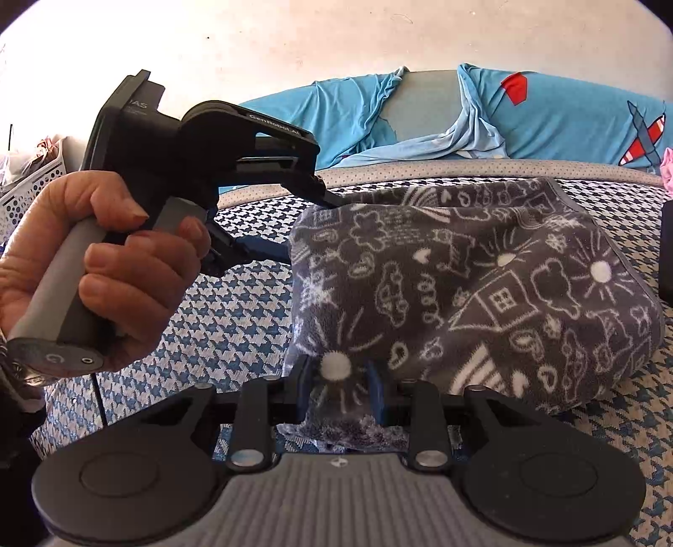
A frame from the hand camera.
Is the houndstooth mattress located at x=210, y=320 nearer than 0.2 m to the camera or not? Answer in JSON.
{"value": false}
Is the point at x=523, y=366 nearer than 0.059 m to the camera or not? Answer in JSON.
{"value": false}
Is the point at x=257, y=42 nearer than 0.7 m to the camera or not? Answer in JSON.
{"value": true}
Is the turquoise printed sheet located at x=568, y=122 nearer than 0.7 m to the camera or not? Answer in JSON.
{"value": true}
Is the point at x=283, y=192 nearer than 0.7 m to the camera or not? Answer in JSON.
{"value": true}
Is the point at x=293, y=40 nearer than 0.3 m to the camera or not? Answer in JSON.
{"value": false}
